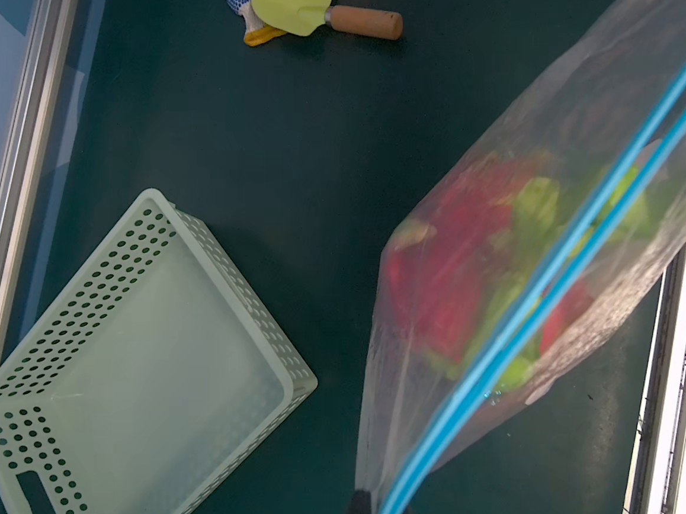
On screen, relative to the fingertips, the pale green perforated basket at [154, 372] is higher.
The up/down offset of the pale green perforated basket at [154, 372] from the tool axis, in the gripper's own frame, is 22.3 cm down.
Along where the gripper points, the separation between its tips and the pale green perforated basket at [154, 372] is 29.6 cm.
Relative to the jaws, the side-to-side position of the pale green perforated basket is 25.0 cm to the left.
